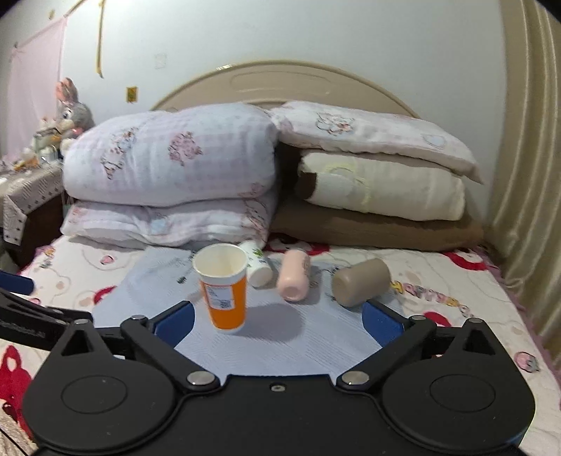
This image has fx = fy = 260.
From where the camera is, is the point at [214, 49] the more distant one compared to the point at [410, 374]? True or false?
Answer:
True
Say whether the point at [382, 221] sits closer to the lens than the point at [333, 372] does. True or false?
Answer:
False
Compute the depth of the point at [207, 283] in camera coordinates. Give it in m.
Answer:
0.365
